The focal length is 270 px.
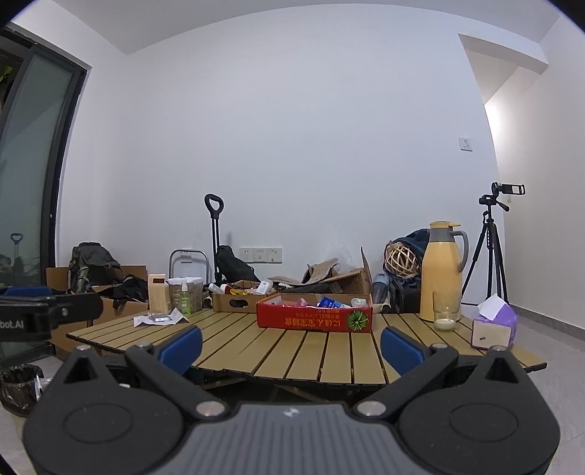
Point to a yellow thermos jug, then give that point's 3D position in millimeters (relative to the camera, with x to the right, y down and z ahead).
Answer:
[441,270], at (441, 90, 725)

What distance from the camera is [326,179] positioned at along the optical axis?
1535mm

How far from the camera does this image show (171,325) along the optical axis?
74.6 centimetres

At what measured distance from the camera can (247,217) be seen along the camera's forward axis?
1.607 meters

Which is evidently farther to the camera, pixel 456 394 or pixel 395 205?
pixel 395 205

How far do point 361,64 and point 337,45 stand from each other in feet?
0.797

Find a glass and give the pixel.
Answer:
[446, 311]

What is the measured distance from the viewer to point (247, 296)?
0.948 metres

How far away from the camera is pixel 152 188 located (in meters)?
1.739

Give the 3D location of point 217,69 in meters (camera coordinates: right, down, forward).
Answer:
(-0.549, -1.265, 1.712)

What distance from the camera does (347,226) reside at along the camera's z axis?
1498 millimetres

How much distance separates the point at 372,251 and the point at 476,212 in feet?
2.284

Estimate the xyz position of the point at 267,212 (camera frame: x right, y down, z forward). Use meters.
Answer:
(-0.147, -0.147, 1.587)

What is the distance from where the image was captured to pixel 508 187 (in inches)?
41.32

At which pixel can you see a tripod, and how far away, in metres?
(491, 252), 1.078 metres

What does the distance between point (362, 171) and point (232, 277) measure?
91.6 cm

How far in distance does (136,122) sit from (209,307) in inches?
66.00

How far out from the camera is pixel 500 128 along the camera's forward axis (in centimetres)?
231.4

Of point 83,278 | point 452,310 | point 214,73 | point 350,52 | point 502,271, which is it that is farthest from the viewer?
point 214,73

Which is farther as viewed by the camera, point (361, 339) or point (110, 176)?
point (110, 176)
